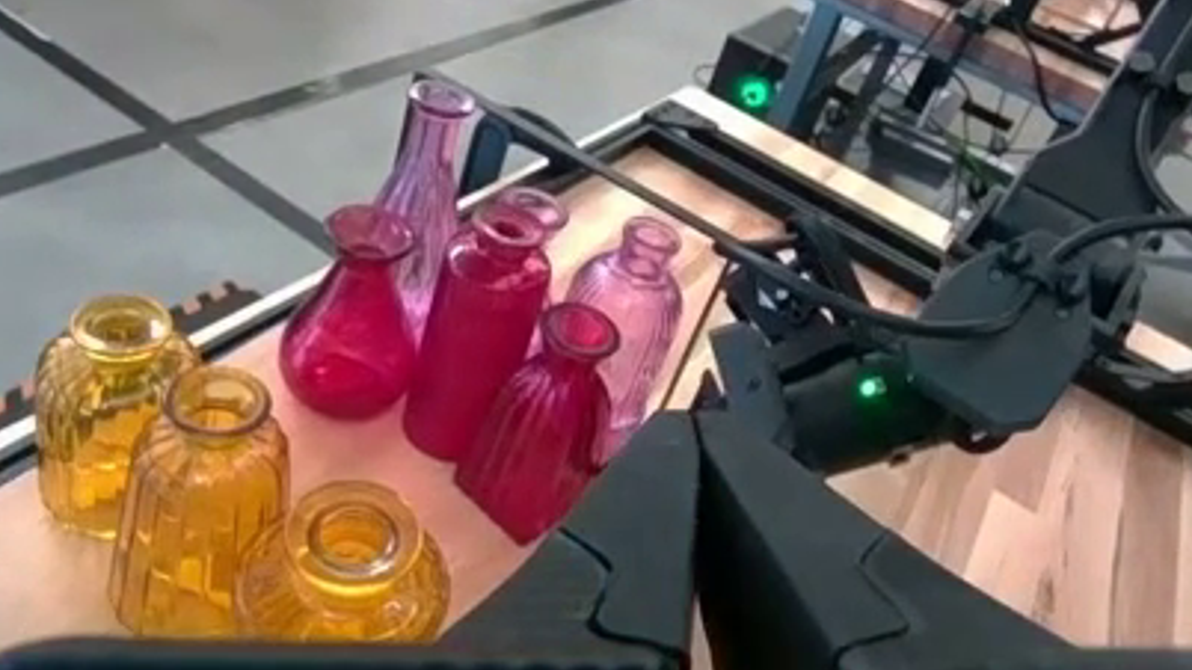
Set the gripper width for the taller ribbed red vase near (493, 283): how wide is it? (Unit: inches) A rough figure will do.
2 inches.
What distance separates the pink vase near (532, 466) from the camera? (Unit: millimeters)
449 millimeters.
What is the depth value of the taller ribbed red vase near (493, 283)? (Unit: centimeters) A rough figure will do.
43 centimeters.
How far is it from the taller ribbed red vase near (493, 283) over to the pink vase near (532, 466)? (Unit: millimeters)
89 millimeters.
